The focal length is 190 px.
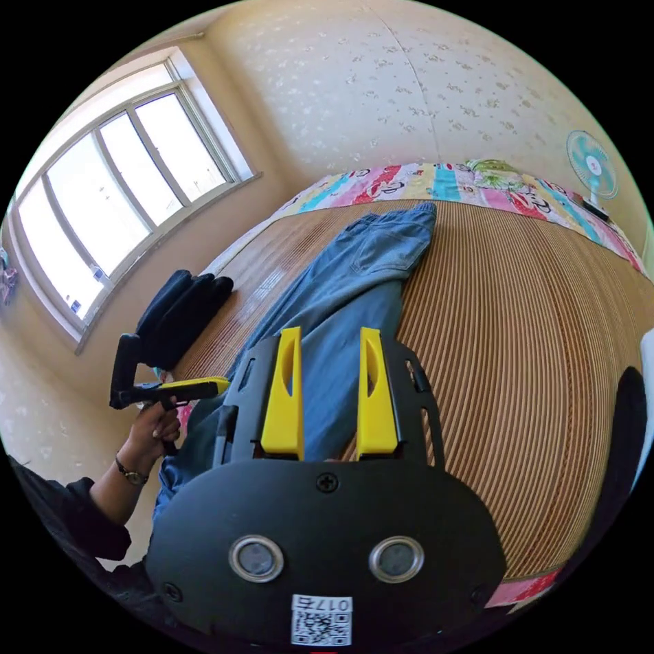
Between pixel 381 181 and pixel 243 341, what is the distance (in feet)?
3.241

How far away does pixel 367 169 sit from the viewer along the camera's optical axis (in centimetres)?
106.7

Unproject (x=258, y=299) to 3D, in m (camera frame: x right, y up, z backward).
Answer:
(-0.172, 0.069, -0.465)

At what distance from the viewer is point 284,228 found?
75.0 cm

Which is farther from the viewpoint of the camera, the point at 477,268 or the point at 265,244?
the point at 265,244

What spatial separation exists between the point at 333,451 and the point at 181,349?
1.598 ft

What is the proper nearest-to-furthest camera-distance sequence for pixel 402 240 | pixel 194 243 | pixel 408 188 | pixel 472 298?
pixel 472 298
pixel 402 240
pixel 408 188
pixel 194 243

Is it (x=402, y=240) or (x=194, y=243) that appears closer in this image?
(x=402, y=240)

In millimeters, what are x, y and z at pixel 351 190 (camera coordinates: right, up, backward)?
(121, 678, -818)

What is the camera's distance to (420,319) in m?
0.273

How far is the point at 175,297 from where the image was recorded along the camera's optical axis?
1.449ft

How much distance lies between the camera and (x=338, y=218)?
0.622 m

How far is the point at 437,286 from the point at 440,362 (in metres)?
0.145

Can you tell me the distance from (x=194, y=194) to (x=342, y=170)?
115.4 cm

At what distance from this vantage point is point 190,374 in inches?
15.20

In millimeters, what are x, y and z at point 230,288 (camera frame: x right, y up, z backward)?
(-296, 121, -541)

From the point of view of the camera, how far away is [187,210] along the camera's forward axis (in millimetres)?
1033

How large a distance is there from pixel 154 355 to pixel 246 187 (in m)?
1.432

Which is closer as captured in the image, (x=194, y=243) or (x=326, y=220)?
(x=326, y=220)

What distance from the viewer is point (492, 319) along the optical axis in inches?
8.91

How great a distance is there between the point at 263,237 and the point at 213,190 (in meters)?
1.035

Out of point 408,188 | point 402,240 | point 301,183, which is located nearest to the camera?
point 402,240

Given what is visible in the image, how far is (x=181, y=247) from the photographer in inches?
39.88
